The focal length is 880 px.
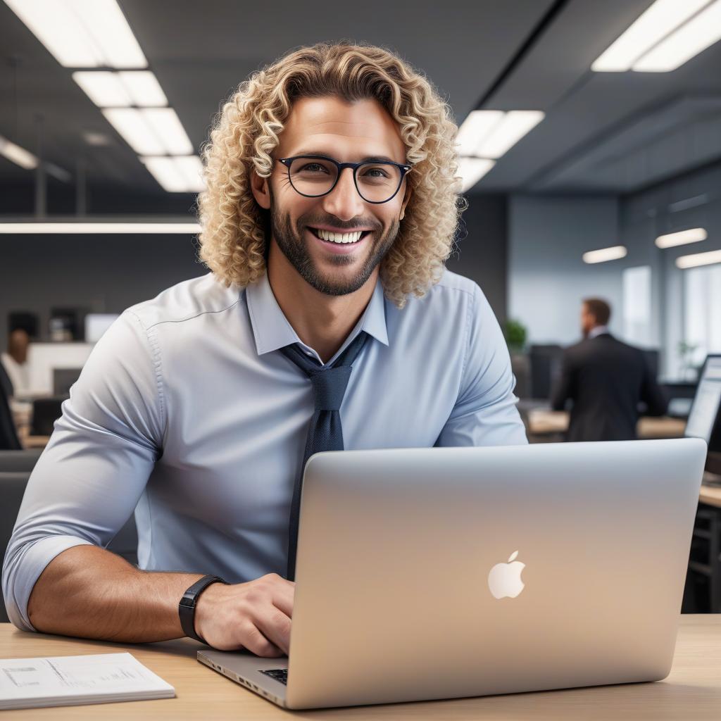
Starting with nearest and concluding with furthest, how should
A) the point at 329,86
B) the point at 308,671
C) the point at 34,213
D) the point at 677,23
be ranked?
the point at 308,671 < the point at 329,86 < the point at 677,23 < the point at 34,213

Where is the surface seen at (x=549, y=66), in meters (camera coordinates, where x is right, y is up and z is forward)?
(1.33, 2.07, 6.18)

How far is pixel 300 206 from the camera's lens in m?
1.45

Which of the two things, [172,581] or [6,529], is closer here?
[172,581]

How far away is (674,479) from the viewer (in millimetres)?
965

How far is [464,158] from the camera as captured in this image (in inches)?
336

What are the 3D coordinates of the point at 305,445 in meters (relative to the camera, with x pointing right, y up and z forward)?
(-0.09, -0.14, 1.40)

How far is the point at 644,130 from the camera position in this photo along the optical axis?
825cm

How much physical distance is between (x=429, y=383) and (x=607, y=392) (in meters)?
4.35

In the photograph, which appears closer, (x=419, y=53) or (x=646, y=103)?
(x=419, y=53)

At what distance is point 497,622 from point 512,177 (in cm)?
1009

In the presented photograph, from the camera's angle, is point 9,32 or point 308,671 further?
point 9,32

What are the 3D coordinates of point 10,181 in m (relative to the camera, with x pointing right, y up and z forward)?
(-4.37, 2.23, 10.95)

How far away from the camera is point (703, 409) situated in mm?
3281

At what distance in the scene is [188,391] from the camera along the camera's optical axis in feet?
4.62

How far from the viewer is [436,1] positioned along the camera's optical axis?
5.04m

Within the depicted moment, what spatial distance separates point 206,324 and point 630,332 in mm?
10618

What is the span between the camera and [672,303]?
10.4 meters

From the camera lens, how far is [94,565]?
1.21 meters

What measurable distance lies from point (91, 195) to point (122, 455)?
10798 mm

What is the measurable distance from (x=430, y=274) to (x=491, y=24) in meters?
4.30

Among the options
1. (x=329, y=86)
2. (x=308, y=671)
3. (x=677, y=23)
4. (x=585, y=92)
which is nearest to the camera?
(x=308, y=671)

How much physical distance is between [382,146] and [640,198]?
10.6m
